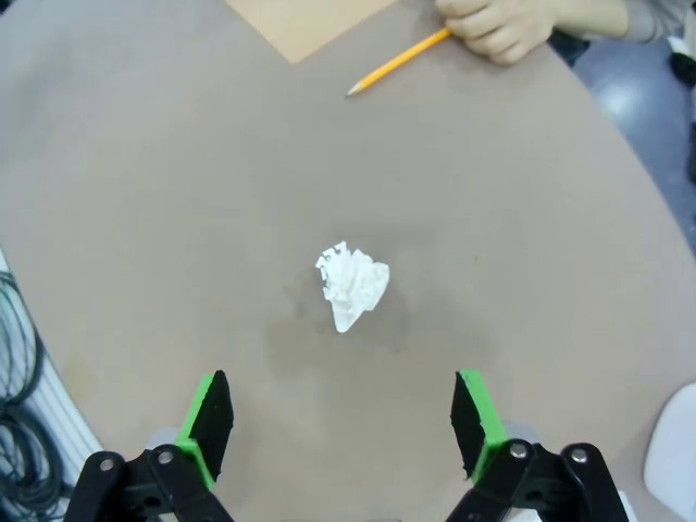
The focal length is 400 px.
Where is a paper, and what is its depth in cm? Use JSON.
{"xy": [356, 280], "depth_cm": 28.0}
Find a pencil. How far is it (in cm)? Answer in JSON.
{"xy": [443, 33], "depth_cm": 30.8}
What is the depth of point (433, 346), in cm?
30.5
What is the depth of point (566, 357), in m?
0.30
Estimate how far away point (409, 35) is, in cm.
31.6
